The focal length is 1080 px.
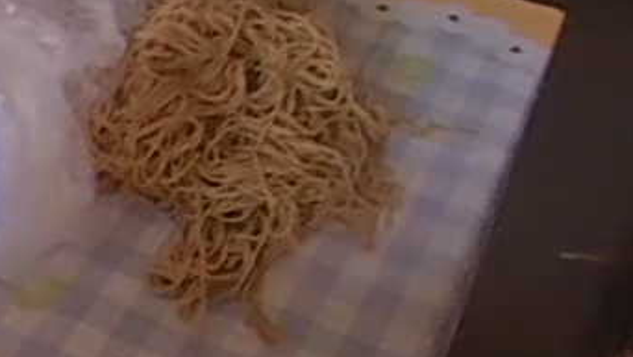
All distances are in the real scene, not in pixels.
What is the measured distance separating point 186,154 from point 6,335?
6.07 inches

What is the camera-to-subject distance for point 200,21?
27.92 inches

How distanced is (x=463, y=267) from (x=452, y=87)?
0.604ft

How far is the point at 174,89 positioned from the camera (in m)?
0.695

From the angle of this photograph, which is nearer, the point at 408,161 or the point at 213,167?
the point at 213,167

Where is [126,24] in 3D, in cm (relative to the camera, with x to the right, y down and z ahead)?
(-13.1, -10.6, 74.0)

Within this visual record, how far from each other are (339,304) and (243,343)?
0.228ft

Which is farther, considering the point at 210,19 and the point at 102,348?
the point at 210,19

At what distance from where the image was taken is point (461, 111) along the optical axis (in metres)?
0.816

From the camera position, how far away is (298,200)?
68.6 centimetres

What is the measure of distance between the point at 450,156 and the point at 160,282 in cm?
24.0

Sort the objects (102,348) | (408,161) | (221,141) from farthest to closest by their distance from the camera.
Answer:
1. (408,161)
2. (221,141)
3. (102,348)

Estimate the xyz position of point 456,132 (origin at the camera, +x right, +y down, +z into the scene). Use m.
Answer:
(0.102, -0.034, 0.796)

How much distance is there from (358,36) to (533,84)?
140mm

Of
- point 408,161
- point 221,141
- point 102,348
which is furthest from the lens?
point 408,161

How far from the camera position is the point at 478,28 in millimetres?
898

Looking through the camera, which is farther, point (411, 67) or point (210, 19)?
point (411, 67)

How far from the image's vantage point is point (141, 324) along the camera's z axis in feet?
2.078

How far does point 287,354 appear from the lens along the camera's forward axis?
25.05 inches

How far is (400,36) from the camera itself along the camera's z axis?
2.853ft

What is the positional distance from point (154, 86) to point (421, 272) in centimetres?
20.9

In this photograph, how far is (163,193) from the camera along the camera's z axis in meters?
0.680

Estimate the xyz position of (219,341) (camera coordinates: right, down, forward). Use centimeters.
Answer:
(-5.7, 9.6, 63.5)
